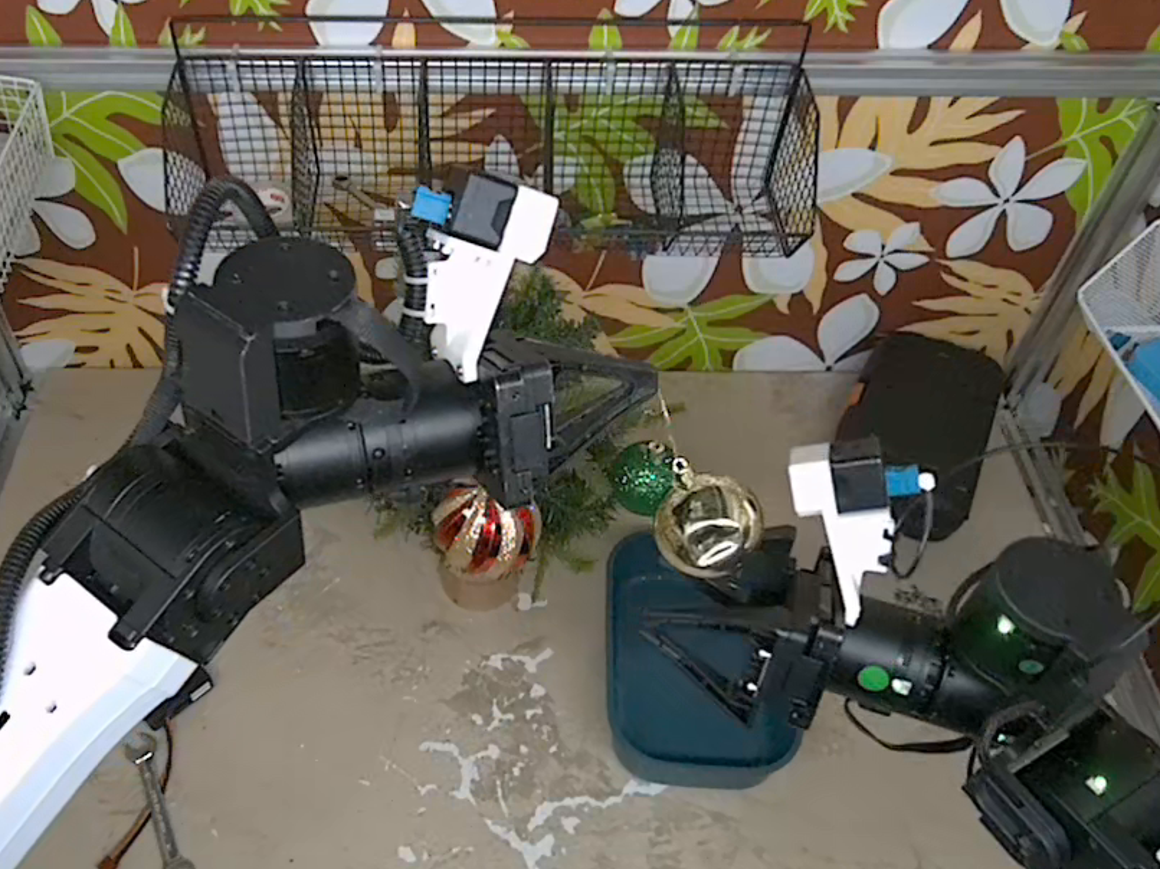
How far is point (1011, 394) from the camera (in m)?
1.260
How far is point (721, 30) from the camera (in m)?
0.944
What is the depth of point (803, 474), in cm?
54.4
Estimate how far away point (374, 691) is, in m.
0.982
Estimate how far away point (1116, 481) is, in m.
1.108
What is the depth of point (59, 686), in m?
0.408
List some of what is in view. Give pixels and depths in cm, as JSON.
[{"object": "silver wrench", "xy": [140, 748], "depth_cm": 94.1}]
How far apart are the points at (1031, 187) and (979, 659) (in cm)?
75.4
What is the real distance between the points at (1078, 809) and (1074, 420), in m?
0.818
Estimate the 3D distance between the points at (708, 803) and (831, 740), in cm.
13.6
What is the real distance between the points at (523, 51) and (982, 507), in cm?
66.2
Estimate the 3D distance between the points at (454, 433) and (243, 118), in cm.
62.1
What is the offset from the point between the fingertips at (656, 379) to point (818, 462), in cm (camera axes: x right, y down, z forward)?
8.5, 4.1, 1.4
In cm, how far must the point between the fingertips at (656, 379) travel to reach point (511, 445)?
10.3
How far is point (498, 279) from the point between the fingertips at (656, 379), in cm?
10.4
